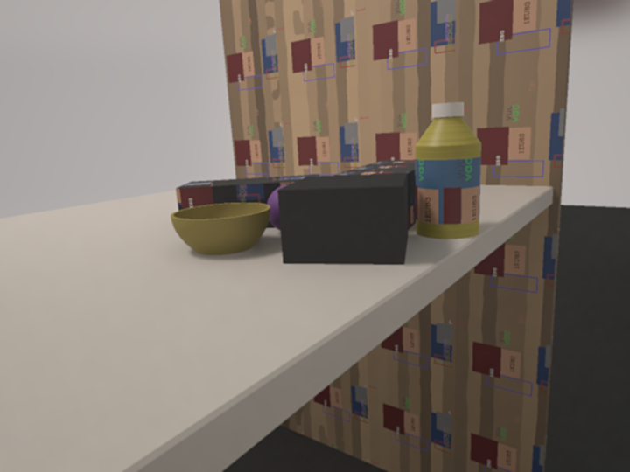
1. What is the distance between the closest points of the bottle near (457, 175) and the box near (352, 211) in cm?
1.1 cm.
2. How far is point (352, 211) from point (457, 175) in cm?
12.9 cm.
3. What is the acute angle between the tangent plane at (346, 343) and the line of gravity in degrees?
0 degrees.
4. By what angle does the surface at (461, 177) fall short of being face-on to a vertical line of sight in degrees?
90 degrees.
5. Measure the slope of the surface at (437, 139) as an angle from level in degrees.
53 degrees.
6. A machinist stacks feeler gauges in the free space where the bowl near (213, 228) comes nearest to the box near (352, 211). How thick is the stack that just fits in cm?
2.9 cm.
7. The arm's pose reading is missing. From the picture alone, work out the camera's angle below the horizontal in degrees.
13 degrees.
